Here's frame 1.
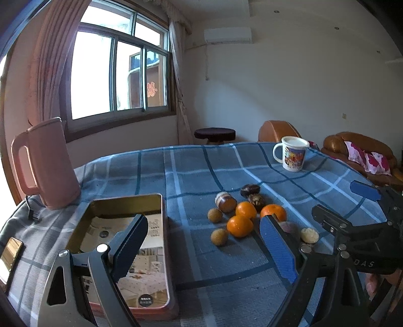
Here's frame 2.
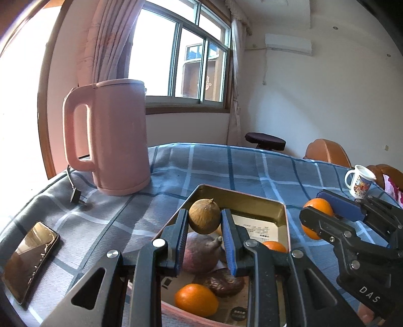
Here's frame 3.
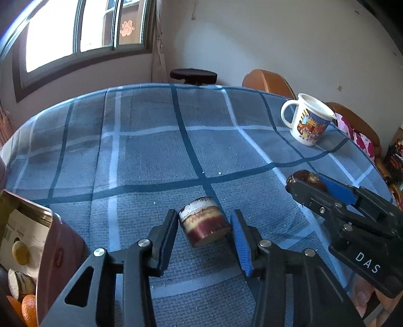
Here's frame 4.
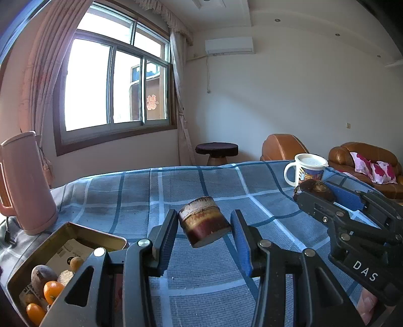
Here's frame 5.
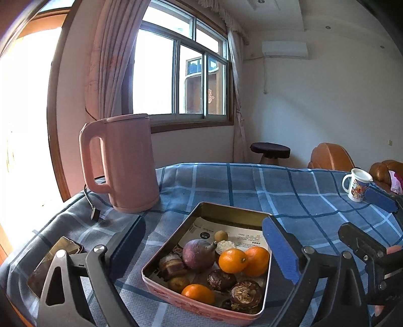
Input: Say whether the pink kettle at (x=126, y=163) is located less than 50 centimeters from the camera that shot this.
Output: Yes
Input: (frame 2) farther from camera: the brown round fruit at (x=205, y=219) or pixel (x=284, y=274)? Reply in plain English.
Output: Of the brown round fruit at (x=205, y=219) and pixel (x=284, y=274), the one farther from the camera is the brown round fruit at (x=205, y=219).
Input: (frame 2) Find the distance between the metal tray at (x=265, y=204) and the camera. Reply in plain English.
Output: The metal tray at (x=265, y=204) appears at a camera distance of 23.8 centimeters.
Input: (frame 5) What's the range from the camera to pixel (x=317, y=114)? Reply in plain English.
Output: The estimated depth of pixel (x=317, y=114) from the camera is 184.2 centimeters.
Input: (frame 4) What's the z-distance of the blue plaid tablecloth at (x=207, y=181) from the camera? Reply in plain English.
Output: The blue plaid tablecloth at (x=207, y=181) has a depth from the camera of 38.8 centimeters.
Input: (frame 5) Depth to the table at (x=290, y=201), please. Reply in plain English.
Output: The depth of the table at (x=290, y=201) is 37.6 centimeters.
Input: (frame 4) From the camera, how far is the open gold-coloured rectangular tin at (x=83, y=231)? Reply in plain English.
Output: The estimated depth of the open gold-coloured rectangular tin at (x=83, y=231) from the camera is 18.3 centimeters.
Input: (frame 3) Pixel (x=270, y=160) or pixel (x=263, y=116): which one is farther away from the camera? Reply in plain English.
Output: Checking pixel (x=270, y=160) against pixel (x=263, y=116), the farther from the camera turns out to be pixel (x=263, y=116).
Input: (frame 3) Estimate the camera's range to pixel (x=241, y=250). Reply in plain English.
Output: From the lens, pixel (x=241, y=250) is about 8.0 centimeters away.
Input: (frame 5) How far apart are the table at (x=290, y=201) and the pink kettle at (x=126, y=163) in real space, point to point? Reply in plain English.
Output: distance from the table at (x=290, y=201) to the pink kettle at (x=126, y=163) is roughly 42.6 centimeters
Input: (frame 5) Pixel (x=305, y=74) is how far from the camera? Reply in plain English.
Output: The camera is separated from pixel (x=305, y=74) by 171.0 centimeters.
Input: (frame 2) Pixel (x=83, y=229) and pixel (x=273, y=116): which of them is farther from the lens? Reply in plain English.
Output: Of pixel (x=83, y=229) and pixel (x=273, y=116), the more remote from the camera is pixel (x=273, y=116).
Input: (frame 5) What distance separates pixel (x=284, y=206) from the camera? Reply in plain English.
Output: Pixel (x=284, y=206) is at a depth of 35.3 centimeters.
